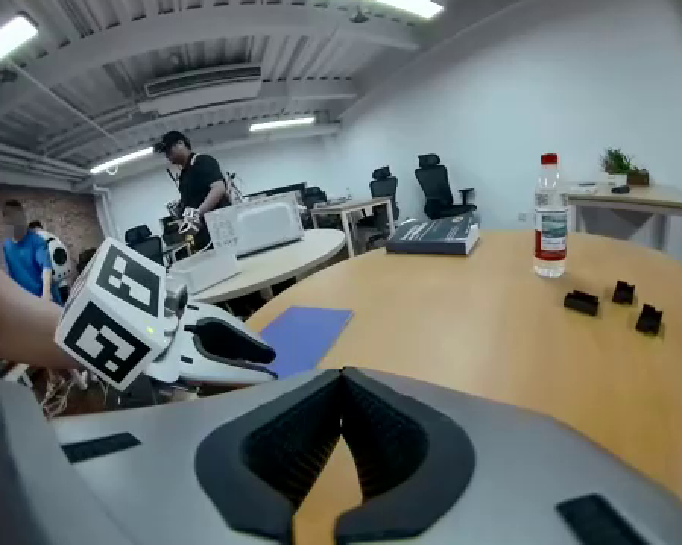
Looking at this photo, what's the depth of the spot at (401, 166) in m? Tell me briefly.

Roughly 3.52 meters.

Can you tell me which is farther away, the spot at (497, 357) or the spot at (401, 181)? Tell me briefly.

The spot at (401, 181) is more distant.

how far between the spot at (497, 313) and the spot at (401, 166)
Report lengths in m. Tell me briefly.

Roughly 3.77 meters in a straight line.

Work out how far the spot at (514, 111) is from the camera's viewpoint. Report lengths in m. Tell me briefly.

The spot at (514, 111) sits about 1.72 meters away.

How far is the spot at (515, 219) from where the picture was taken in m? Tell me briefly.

It's about 2.23 meters away.

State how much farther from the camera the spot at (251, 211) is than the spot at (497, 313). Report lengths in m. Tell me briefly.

I'd say 0.72 meters.

